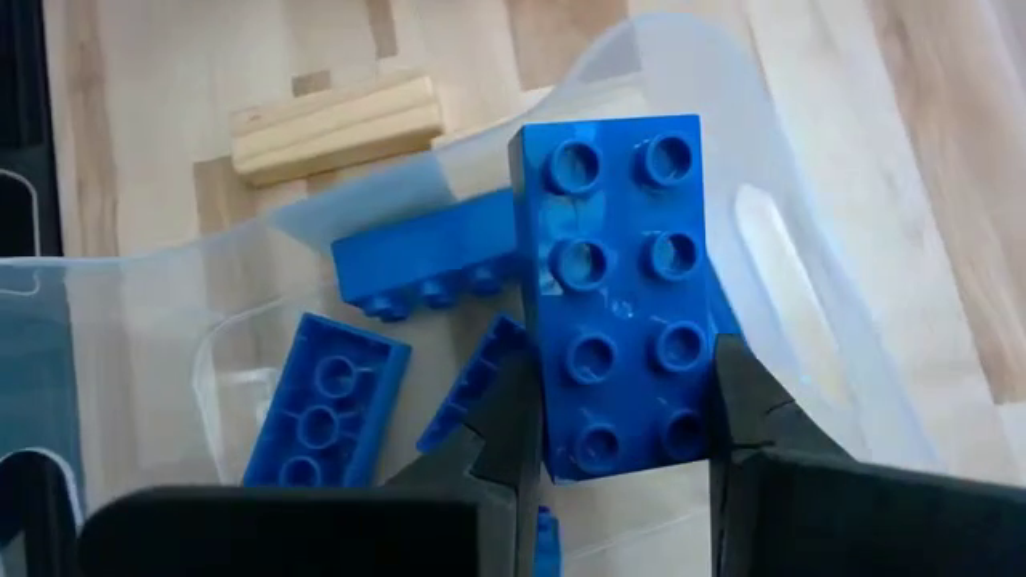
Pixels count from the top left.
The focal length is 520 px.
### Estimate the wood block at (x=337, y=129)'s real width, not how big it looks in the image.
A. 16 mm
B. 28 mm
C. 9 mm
B

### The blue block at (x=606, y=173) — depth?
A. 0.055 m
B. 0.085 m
B

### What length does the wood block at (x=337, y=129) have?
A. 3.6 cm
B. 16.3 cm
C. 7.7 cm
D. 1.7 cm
C

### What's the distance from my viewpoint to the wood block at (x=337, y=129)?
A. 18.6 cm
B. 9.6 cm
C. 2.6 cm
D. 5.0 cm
A

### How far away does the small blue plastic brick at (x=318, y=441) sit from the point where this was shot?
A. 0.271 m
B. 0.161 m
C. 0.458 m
B

